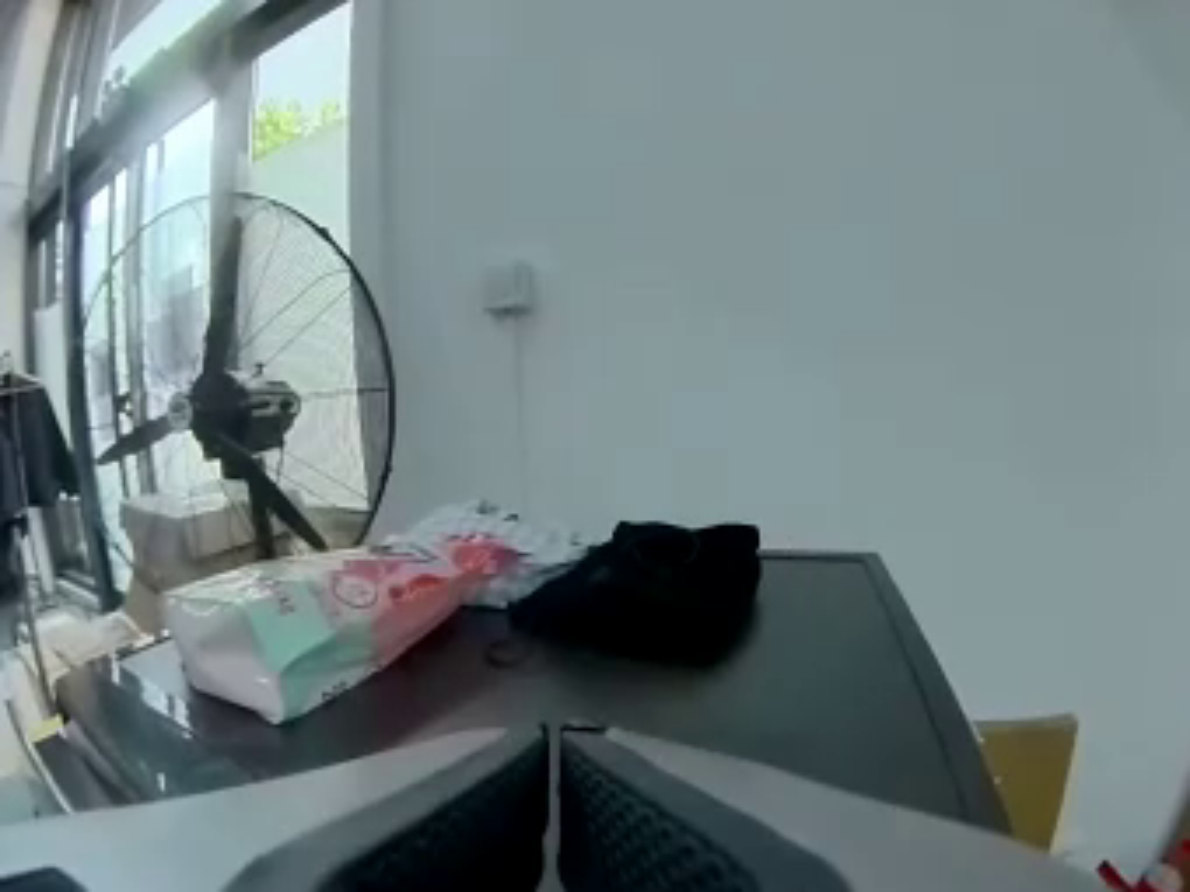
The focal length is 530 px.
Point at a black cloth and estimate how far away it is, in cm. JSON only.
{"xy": [649, 582], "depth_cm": 43.5}
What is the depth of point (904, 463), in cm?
73.2
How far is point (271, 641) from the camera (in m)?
0.286
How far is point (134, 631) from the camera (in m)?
1.237
